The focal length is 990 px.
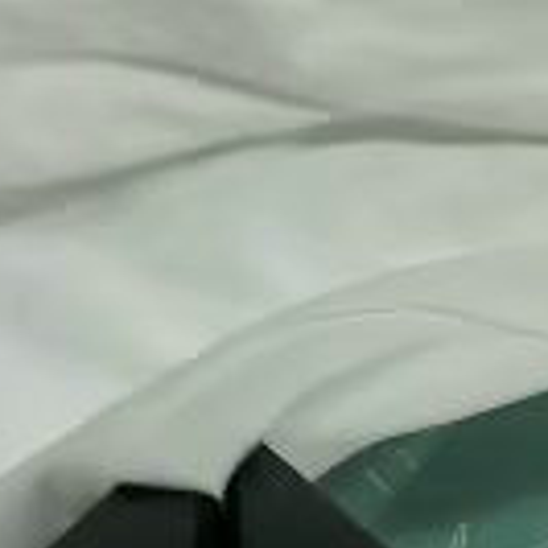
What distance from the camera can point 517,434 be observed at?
43.0cm

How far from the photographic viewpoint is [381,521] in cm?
38.8

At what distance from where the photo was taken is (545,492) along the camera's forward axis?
1.480 ft

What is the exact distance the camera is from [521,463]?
436 millimetres

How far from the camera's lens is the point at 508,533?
44.0 centimetres

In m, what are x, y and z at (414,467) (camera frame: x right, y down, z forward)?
(0.056, 0.077, 0.394)

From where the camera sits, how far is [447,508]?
0.411 metres

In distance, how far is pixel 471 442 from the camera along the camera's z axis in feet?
1.354

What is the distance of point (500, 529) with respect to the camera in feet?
1.429

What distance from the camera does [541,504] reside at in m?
0.450
